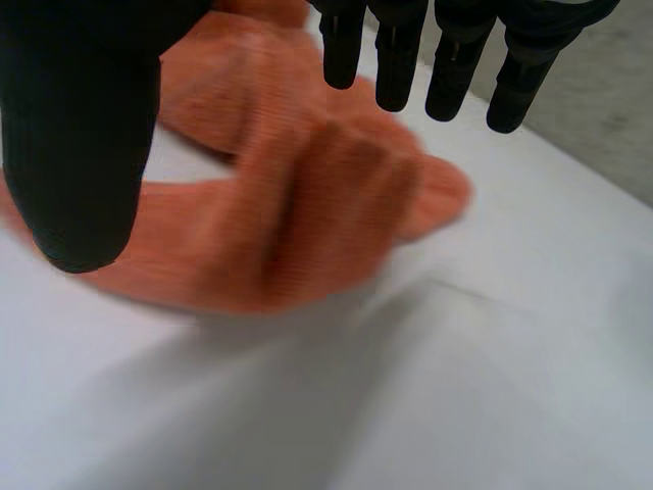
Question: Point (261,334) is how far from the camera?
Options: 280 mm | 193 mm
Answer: 193 mm

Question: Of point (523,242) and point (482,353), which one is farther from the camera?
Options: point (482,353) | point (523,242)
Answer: point (523,242)

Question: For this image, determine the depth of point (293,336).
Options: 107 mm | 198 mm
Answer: 198 mm

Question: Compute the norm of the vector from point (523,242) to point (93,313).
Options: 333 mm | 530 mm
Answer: 333 mm

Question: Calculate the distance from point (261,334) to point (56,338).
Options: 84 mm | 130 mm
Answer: 84 mm

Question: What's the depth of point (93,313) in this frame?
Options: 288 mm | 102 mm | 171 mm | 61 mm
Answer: 171 mm

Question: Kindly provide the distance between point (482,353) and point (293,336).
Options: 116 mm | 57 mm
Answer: 116 mm

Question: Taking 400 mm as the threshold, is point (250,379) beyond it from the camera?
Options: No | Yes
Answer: No

